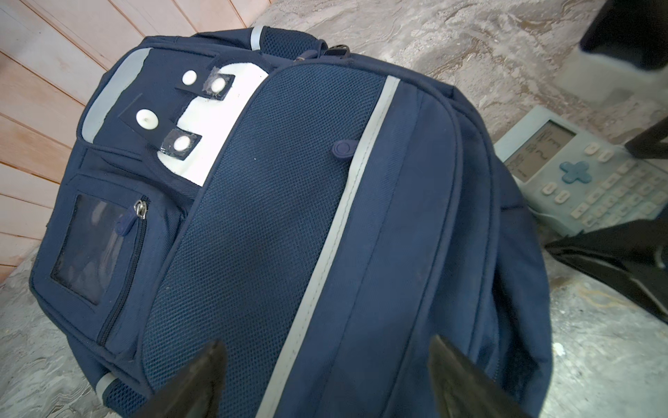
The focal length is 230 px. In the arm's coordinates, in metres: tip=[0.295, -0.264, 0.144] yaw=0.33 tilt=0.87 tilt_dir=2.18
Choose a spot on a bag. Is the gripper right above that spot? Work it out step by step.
Bag: pixel (291, 209)
Spot straight below the gripper: (344, 341)
Gap right in the image ≈ -0.031 m
Gap up in the image ≈ 0.071 m
Image right, in the arm's axes = (cos(yaw), sin(yaw)) = (cos(0.33), sin(0.33)) = (0.946, 0.324)
Image up, in the arm's axes = (-sin(yaw), cos(yaw)) = (-0.324, 0.946)
Move = gap right × image right + gap up × image up = -0.031 × (0.946, 0.324) + 0.071 × (-0.324, 0.946) = (-0.052, 0.057) m
Target = tip + move = (0.295, -0.264) + (-0.052, 0.057) = (0.243, -0.207) m
Length of the move = √((-0.052)² + 0.057²) = 0.077 m
Lined up (within 0.02 m)? 0.077 ≥ 0.02, so no
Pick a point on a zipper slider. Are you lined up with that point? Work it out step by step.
Zipper slider: pixel (135, 212)
Spot straight below the gripper: (344, 341)
Gap right in the image ≈ -0.164 m
Gap up in the image ≈ 0.084 m
Image right, in the arm's axes = (cos(yaw), sin(yaw)) = (cos(0.33), sin(0.33)) = (0.946, 0.324)
Image up, in the arm's axes = (-sin(yaw), cos(yaw)) = (-0.324, 0.946)
Move = gap right × image right + gap up × image up = -0.164 × (0.946, 0.324) + 0.084 × (-0.324, 0.946) = (-0.182, 0.026) m
Target = tip + move = (0.295, -0.264) + (-0.182, 0.026) = (0.113, -0.238) m
Length of the move = √((-0.182)² + 0.026²) = 0.184 m
Lined up (within 0.02 m)? 0.184 ≥ 0.02, so no
